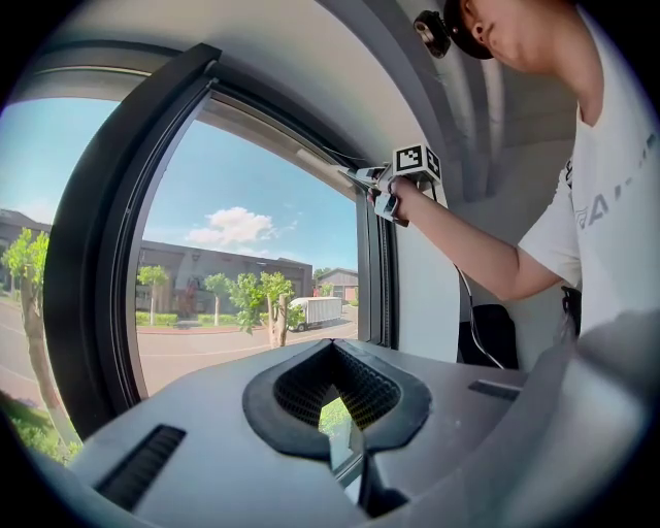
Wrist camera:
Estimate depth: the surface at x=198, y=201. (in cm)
That's 28.5 centimetres.

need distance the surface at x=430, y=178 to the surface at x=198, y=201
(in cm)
Straight line: 50.1 centimetres.

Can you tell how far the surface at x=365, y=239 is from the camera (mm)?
That's 758 millimetres.

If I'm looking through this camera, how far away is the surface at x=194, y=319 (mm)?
268 millimetres or so.

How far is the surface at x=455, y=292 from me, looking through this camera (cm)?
It's 51.7 centimetres away.

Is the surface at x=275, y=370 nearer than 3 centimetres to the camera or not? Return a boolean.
False

